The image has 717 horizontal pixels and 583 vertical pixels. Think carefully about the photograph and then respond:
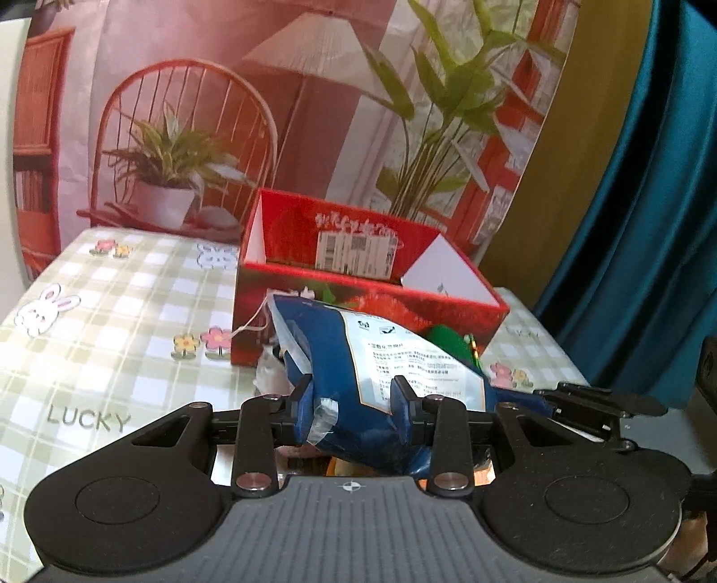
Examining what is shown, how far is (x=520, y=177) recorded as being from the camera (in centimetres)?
63.6

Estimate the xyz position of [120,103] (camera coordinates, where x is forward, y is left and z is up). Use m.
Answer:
(0.464, 0.477, 0.401)

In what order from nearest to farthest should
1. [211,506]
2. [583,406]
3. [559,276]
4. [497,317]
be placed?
[211,506], [583,406], [497,317], [559,276]

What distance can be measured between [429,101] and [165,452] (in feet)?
2.230

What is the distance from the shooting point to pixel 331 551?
41mm

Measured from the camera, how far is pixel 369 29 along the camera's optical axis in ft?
1.473

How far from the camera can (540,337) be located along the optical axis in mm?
611

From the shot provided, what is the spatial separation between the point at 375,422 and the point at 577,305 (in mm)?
879

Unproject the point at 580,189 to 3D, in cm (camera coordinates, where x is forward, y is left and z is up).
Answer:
(68.1, -60.6, 28.4)

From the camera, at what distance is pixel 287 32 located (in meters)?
0.440

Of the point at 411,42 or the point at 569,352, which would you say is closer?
the point at 411,42

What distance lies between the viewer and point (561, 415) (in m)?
0.181

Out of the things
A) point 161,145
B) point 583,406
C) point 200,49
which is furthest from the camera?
point 161,145

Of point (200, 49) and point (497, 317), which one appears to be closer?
point (497, 317)

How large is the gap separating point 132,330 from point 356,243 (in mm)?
359

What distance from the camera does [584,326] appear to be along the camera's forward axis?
612mm

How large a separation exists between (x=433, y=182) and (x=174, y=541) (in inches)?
28.54

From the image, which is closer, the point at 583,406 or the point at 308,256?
the point at 583,406

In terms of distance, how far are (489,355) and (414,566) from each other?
520mm

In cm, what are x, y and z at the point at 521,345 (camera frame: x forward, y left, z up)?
(56.0, -32.2, -9.2)

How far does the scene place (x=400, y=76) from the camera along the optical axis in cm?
51.6

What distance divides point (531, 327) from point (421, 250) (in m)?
0.312

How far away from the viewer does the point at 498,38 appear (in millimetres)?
462
